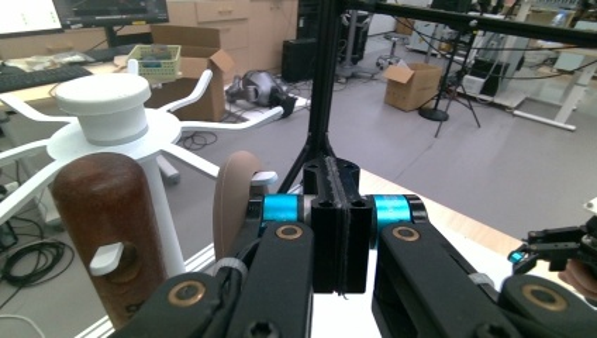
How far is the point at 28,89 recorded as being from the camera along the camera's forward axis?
46.20 inches

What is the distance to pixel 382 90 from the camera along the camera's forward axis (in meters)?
3.36

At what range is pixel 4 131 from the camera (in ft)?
4.63

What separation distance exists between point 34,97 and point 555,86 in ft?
16.60

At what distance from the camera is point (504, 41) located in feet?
10.43

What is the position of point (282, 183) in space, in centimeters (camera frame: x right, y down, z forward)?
(-8.9, 8.2, 166.5)

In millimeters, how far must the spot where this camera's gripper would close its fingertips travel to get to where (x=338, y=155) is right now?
2070

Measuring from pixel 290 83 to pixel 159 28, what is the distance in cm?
151.7

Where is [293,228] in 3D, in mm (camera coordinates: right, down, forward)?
(-1, 14, 71)

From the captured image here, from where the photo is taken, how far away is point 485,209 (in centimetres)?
174.9

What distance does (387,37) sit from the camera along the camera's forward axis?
5047mm

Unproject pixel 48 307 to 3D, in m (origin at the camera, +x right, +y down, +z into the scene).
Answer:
(-0.909, 0.506, 1.102)

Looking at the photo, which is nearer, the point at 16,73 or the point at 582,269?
the point at 582,269

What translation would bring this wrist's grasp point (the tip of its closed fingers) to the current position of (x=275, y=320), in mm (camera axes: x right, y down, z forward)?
(-13, 16, -66)

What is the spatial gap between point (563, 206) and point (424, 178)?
813mm

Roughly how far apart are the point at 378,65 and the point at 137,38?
2.94 metres

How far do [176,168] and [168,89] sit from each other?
696 mm

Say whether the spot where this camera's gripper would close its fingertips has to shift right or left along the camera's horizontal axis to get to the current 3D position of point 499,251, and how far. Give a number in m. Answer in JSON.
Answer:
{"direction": "right", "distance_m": 0.417}

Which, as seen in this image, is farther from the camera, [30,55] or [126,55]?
[30,55]

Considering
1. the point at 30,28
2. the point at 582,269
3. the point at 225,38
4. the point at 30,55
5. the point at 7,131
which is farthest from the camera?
the point at 225,38

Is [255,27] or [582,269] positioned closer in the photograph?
[582,269]

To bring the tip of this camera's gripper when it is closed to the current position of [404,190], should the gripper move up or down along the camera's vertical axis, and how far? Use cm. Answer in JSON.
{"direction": "down", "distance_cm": 5.2}

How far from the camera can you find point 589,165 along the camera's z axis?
226.4 cm

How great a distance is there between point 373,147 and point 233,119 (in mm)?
1139

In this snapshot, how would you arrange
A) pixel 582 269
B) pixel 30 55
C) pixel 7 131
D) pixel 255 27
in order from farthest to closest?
pixel 255 27 > pixel 30 55 > pixel 7 131 > pixel 582 269

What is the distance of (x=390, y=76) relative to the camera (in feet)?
9.34

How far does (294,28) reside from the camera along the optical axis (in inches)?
138.14
